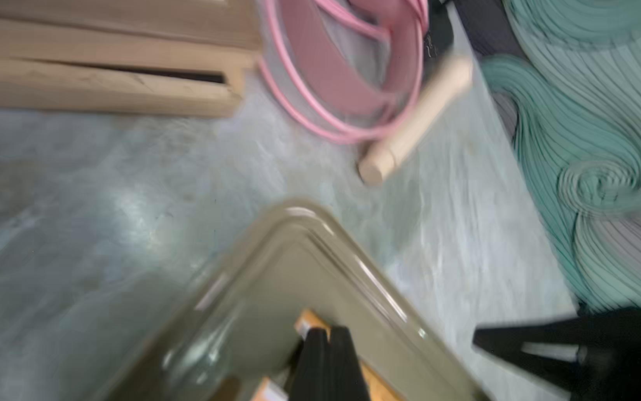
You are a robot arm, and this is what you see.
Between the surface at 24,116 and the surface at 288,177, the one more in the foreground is the surface at 24,116.
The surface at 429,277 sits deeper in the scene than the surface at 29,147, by six inches.
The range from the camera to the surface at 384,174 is nine inches.
